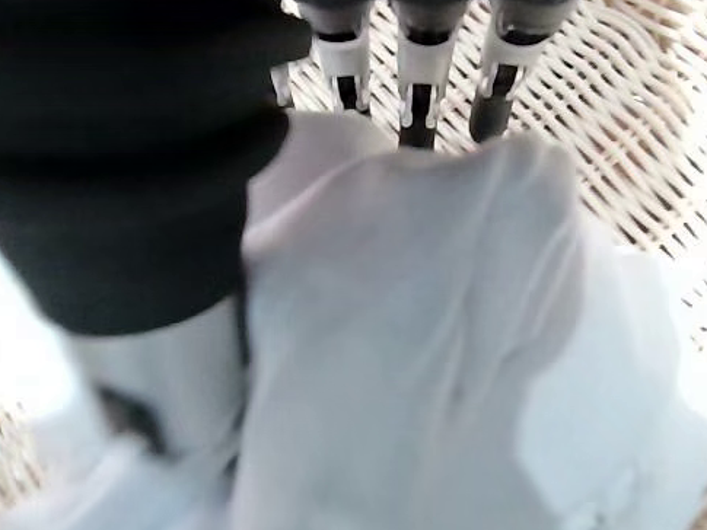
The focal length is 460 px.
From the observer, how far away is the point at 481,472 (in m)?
0.092

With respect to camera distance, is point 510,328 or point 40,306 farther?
point 510,328

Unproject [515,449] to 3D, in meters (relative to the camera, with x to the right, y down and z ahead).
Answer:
(0.033, 0.038, 0.093)

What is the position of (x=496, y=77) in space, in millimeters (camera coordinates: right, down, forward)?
(39, -51, 126)

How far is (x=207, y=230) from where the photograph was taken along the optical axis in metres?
0.067

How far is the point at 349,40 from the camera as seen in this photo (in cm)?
12.0

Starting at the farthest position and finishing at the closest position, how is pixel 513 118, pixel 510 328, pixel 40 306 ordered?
1. pixel 513 118
2. pixel 510 328
3. pixel 40 306

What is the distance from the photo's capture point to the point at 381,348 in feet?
0.296

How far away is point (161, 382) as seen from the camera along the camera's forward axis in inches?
3.15

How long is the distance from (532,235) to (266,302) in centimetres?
5.8

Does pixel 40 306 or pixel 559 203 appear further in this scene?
pixel 559 203

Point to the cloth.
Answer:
(433, 376)

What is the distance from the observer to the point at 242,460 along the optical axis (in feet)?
0.289

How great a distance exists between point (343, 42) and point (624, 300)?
99 mm

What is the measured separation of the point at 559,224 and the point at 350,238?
46 millimetres

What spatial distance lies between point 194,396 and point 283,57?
0.191ft

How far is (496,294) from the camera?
9.6cm

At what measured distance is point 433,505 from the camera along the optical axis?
0.293ft
